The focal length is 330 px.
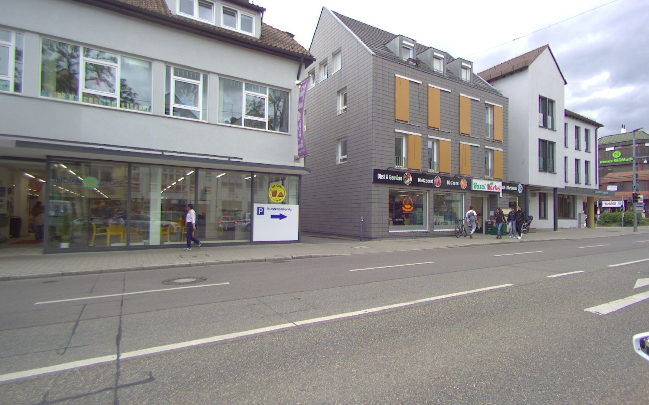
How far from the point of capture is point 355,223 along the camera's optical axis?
1751 centimetres

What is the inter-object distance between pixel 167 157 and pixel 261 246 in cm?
436

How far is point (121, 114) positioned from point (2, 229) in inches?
323

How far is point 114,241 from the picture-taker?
11572 mm

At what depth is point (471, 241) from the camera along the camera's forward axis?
50.6 ft

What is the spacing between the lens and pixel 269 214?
1423 centimetres

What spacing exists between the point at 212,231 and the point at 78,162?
6522 mm

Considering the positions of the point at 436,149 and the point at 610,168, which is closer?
the point at 436,149

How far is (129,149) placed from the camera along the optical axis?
1077cm

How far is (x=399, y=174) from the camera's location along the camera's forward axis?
17.4 m

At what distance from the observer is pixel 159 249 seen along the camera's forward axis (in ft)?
36.6

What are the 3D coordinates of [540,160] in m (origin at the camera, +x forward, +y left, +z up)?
(25.46, -16.35, 3.24)

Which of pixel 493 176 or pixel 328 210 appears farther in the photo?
pixel 493 176

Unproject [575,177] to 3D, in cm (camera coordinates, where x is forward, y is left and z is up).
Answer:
(3355, -2501, 265)

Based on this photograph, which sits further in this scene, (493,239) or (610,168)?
(610,168)

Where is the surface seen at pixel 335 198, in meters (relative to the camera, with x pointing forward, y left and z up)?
(19.31, -0.50, 0.34)

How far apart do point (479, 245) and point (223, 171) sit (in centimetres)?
1176

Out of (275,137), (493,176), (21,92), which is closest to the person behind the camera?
(21,92)

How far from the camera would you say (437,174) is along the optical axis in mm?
19013

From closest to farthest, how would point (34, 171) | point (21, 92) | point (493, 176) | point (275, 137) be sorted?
point (21, 92) → point (275, 137) → point (34, 171) → point (493, 176)

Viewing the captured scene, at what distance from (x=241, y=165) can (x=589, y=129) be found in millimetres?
38302

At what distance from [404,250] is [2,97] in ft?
43.6

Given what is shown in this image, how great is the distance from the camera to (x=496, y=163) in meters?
21.9
